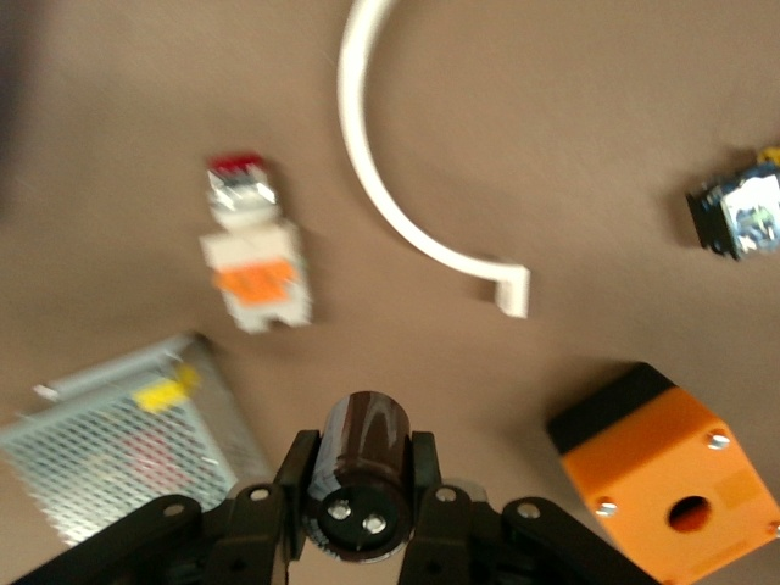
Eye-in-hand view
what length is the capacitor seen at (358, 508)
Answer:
5.1 cm
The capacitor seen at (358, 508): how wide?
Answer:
2.7 cm
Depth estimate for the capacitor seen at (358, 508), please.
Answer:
12.5 cm
